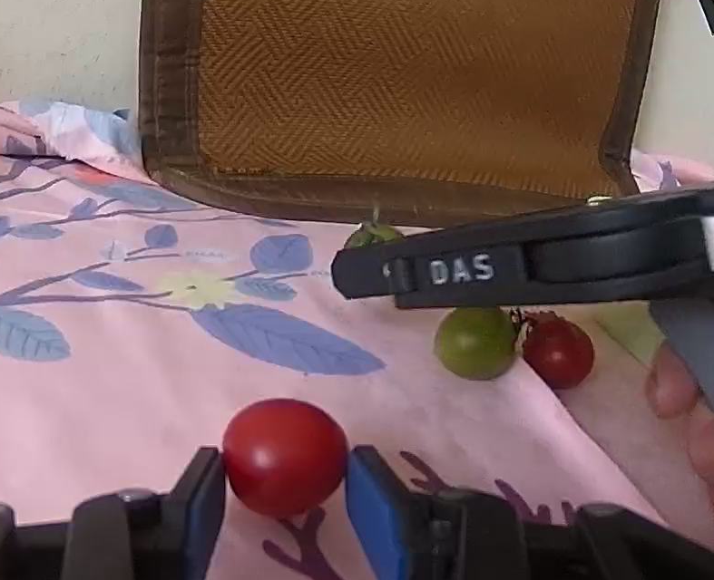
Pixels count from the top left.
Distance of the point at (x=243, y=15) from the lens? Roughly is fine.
15 in

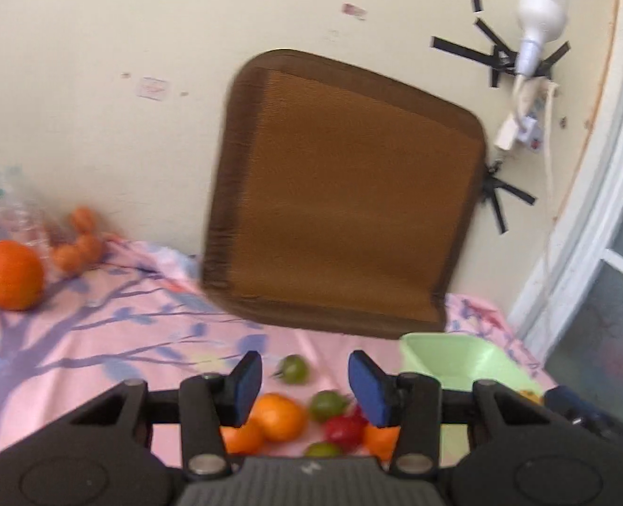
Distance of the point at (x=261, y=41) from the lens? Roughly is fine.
14 in

